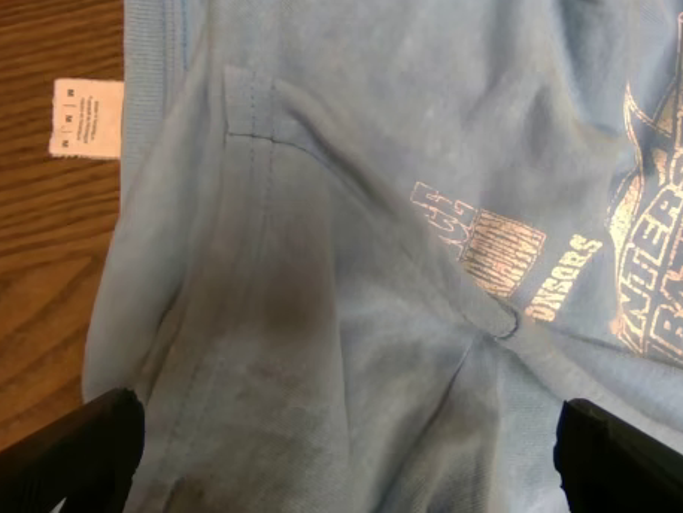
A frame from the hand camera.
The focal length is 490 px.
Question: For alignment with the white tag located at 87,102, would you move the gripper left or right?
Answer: left

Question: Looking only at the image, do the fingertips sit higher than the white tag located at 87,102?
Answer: no

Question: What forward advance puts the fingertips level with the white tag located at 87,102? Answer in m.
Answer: 0.10

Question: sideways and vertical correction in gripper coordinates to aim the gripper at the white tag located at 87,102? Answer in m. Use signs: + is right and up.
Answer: (-0.09, 0.04)

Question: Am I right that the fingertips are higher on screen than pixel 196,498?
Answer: yes

